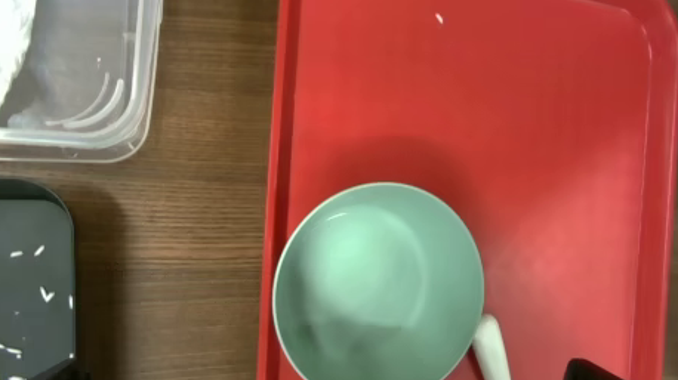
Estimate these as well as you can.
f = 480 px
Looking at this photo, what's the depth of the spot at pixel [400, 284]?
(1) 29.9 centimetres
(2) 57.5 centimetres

1

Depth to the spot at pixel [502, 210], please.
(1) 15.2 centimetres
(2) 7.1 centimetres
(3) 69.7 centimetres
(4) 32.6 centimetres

4

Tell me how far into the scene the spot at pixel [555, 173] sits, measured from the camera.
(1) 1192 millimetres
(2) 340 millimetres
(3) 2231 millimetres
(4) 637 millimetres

2

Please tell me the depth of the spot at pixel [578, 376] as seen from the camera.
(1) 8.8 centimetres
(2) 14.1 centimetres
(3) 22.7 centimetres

1

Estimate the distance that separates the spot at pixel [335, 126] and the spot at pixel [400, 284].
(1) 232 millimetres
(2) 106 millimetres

2

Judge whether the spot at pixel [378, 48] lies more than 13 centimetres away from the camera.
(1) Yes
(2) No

1

